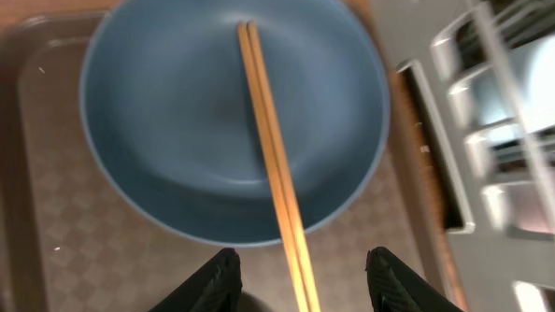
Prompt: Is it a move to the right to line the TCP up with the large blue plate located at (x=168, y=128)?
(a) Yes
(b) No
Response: (b)

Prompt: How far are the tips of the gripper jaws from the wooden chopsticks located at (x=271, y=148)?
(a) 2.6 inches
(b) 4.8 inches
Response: (b)

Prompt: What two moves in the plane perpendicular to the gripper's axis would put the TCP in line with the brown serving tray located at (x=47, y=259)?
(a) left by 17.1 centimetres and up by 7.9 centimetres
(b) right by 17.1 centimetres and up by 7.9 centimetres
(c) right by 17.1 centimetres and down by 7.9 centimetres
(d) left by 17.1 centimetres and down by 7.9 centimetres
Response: (d)

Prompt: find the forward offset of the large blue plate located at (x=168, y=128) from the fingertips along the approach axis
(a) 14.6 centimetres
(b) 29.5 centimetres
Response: (a)

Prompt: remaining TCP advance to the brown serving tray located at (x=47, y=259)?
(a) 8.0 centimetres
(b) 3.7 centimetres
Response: (a)

